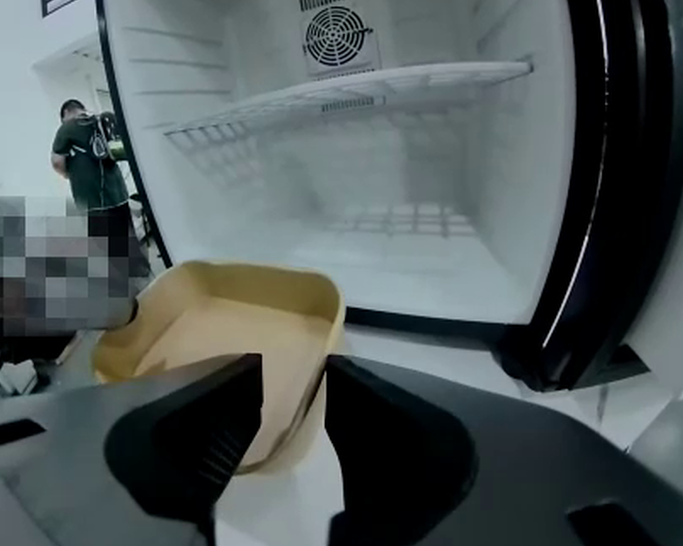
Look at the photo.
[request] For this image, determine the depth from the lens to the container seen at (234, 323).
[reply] About 6.9in
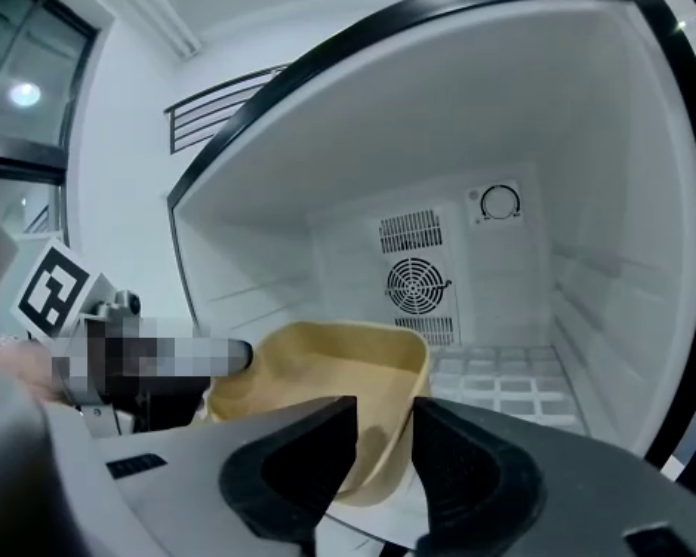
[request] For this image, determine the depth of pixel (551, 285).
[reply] About 7.5in
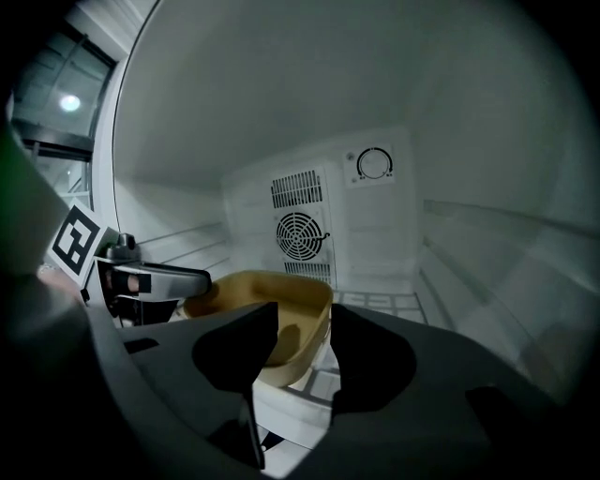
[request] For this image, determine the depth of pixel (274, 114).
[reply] About 4.4in
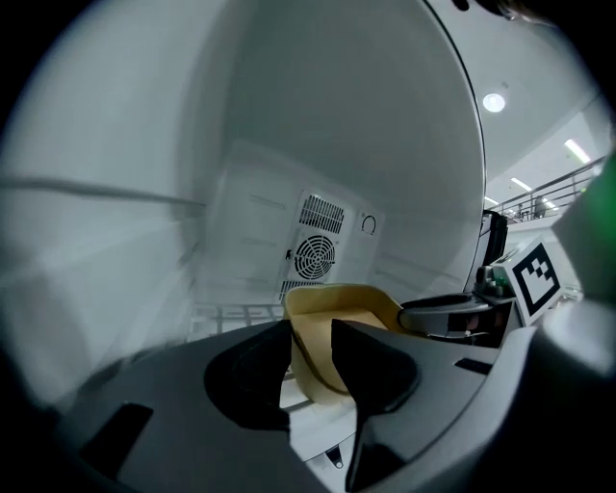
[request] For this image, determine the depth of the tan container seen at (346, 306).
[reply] About 6.7in
